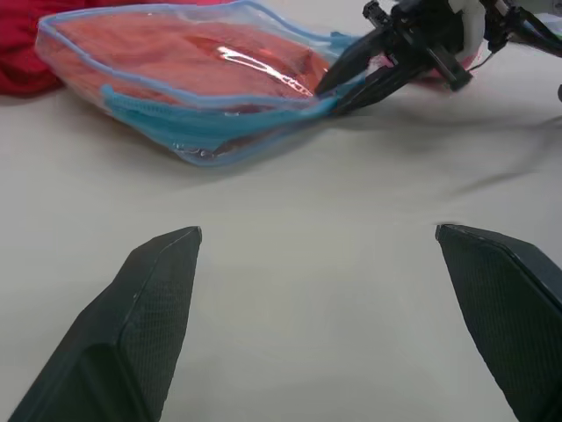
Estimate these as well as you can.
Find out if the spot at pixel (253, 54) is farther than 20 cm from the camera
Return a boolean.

True

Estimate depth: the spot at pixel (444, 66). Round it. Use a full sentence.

The distance from the camera to the spot at pixel (444, 66) is 24 cm.

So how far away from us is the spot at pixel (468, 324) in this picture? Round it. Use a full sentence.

The estimated depth of the spot at pixel (468, 324) from the camera is 9 cm.

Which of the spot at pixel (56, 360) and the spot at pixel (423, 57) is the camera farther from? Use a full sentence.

Out of the spot at pixel (56, 360) and the spot at pixel (423, 57), the one further from the camera is the spot at pixel (423, 57).

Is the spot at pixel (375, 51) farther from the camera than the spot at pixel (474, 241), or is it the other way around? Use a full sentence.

Between the spot at pixel (375, 51) and the spot at pixel (474, 241), the greater distance from the camera belongs to the spot at pixel (375, 51).

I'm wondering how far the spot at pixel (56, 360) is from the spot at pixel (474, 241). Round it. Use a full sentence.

The segment joining the spot at pixel (474, 241) and the spot at pixel (56, 360) has a length of 9 cm.

